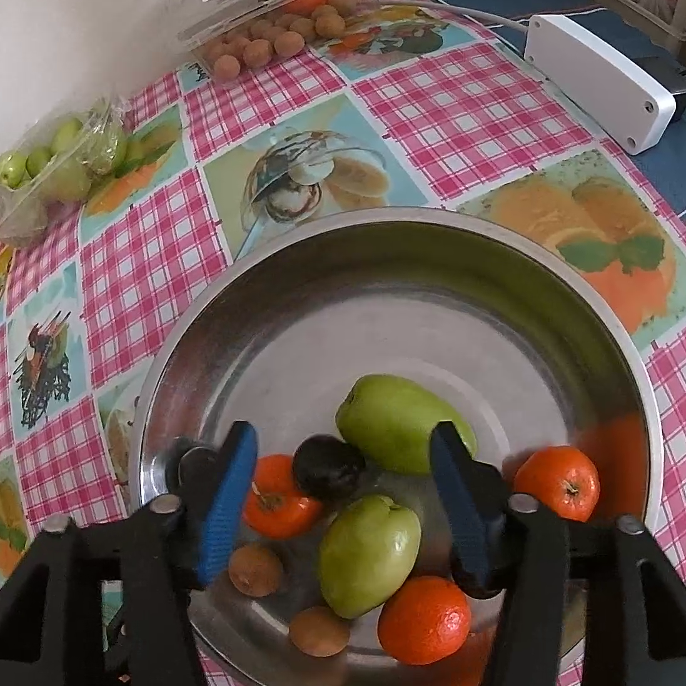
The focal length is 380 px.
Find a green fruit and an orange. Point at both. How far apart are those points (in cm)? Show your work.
Green fruit: pixel (389, 416), depth ≈ 13.8 cm
Orange: pixel (559, 476), depth ≈ 11.8 cm
Offset across the image ≈ 6.7 cm
Depth offset = 13.8 - 11.8 = 2.0 cm
Distance = sqrt(offset across the image^2 + depth offset^2) = sqrt(6.7^2 + 2.0^2) = 7.0 cm
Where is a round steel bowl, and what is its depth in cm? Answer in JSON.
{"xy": [454, 304], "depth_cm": 17.0}
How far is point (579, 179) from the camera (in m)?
0.177
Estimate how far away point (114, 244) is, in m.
0.243
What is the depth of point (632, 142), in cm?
16.7
